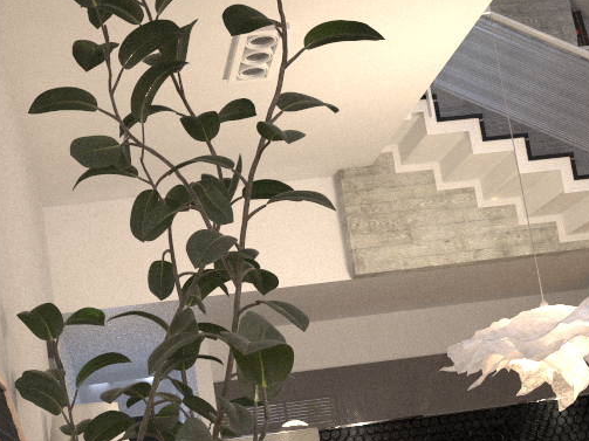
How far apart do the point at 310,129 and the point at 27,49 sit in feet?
7.66

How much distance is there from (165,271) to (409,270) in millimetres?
5068

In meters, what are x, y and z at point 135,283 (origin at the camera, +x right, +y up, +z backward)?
(-1.19, -0.47, -7.67)

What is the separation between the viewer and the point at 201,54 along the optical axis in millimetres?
5583

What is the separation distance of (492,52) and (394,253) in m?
1.58

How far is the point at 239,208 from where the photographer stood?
7.96m

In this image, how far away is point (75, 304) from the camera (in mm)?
7554

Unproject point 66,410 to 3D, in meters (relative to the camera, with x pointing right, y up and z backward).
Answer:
(-1.05, -0.87, -4.65)

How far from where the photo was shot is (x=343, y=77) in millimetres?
6237

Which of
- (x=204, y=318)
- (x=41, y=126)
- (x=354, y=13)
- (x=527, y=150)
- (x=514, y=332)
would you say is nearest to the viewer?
(x=514, y=332)

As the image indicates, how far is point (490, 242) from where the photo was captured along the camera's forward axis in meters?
8.01

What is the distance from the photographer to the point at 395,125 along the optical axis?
284 inches

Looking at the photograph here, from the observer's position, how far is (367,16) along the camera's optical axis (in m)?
5.50

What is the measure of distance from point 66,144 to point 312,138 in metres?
1.69

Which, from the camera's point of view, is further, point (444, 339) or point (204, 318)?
point (444, 339)

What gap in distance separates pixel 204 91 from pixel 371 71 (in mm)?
982

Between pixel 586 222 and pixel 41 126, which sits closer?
pixel 41 126

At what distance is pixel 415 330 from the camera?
989 cm

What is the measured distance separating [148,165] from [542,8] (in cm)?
352

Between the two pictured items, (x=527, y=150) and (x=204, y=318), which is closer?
(x=527, y=150)

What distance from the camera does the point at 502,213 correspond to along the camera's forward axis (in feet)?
26.6

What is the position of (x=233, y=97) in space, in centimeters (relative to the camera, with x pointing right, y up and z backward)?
(-36, 72, -625)

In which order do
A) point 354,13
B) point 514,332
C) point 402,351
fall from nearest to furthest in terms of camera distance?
1. point 514,332
2. point 354,13
3. point 402,351
